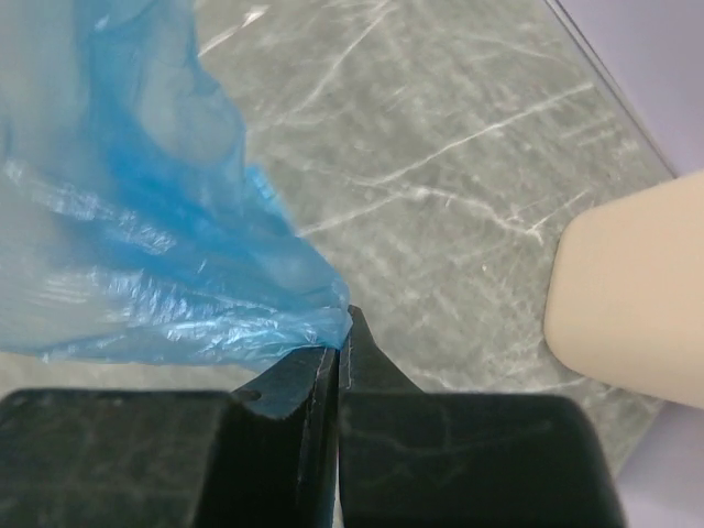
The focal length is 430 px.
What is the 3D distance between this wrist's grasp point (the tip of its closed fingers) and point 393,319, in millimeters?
271

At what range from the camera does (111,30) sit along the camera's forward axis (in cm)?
24.6

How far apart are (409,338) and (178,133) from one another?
0.886 feet

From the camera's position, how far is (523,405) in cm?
3.3

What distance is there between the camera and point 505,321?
44.9 centimetres

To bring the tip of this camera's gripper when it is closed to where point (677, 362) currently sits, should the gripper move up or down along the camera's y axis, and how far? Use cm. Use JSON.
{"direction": "down", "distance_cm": 5.5}

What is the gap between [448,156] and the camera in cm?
45.1

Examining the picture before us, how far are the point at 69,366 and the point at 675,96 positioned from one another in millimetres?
675

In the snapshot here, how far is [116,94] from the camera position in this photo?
240 millimetres

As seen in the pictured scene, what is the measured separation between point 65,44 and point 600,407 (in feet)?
1.837

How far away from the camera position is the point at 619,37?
1.651 ft

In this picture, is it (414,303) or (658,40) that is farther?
(658,40)

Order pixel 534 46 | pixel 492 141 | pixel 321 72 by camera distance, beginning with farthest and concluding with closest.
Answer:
pixel 534 46, pixel 492 141, pixel 321 72

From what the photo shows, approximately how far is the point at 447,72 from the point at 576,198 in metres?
0.205

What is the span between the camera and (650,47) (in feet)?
1.592

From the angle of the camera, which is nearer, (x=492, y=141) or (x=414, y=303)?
(x=414, y=303)

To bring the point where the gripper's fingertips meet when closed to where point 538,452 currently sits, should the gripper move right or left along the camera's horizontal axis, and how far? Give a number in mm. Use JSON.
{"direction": "right", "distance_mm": 18}

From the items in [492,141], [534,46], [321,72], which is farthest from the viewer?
[534,46]

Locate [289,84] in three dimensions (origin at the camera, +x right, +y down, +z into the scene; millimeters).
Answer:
(-67, -169, 412)

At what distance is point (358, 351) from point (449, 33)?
0.464 m

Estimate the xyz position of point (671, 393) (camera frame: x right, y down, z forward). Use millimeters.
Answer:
(246, 104, 339)

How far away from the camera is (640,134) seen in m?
0.531

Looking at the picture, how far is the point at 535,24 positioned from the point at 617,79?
128 mm

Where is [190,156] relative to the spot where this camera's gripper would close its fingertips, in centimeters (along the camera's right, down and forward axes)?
(-9.4, -8.0, 10.4)

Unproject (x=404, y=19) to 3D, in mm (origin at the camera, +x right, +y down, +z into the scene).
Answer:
(46, -256, 454)

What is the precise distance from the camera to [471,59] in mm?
472

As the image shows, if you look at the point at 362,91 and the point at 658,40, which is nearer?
the point at 362,91
